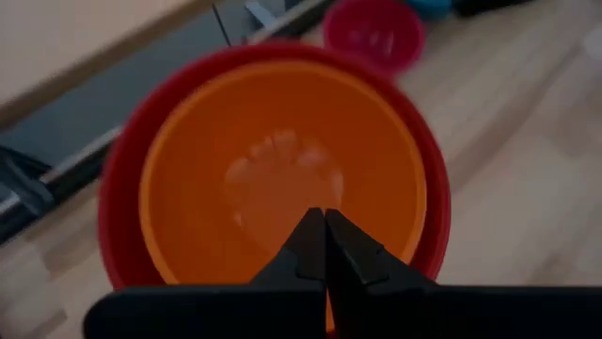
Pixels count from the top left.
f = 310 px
What's the camera's distance to the surface at [282, 61]?
A) 27.5 cm
B) 43.5 cm
C) 68.9 cm
D) 108.9 cm
-> A
What distance is the surface at [561, 118] from the camera at?
A) 65.9 cm
B) 22.5 cm
C) 38.5 cm
D) 13.1 cm
-> C
Estimate how far the surface at [561, 118] lies from the surface at [369, 227] in the physical scene.
A) 31.9 cm
B) 57.2 cm
C) 17.8 cm
-> A
How far is the surface at [22, 75] from the surface at [282, 61]?
A) 18.9 cm
B) 30.6 cm
-> B
Report the depth value at the surface at [22, 75].
A) 20.8 cm
B) 34.1 cm
-> B
